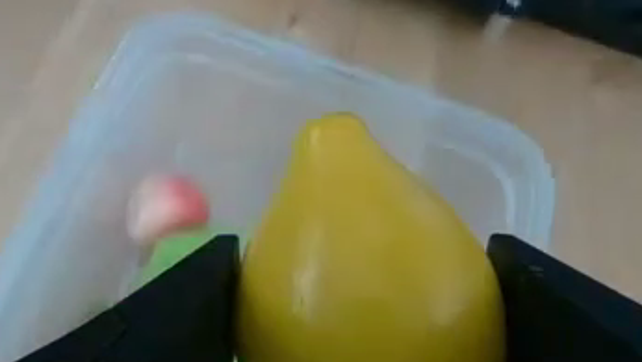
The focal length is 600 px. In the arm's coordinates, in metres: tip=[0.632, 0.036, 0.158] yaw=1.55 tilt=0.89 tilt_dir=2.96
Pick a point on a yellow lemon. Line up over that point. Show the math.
Yellow lemon: pixel (360, 323)
Spot straight below the gripper: (367, 266)
Gap right in the picture ≈ -0.007 m
Gap up in the picture ≈ -0.016 m
Picture right, in the arm's axes = (cos(yaw), sin(yaw)) = (cos(1.55), sin(1.55)) = (0.021, 1.000)
Picture up, in the arm's axes = (-sin(yaw), cos(yaw)) = (-1.000, 0.021)
Move = gap right * picture right + gap up * picture up = -0.007 * (0.021, 1.000) + (-0.016) * (-1.000, 0.021) = (0.016, -0.007) m
New position = tip + move = (0.632, 0.036) + (0.016, -0.007) = (0.648, 0.029) m
Distance to move = sqrt(0.016^2 + (-0.007)^2) = 0.017 m
Lined up to begin with (within 0.02 m)? 0.017 < 0.02, so yes
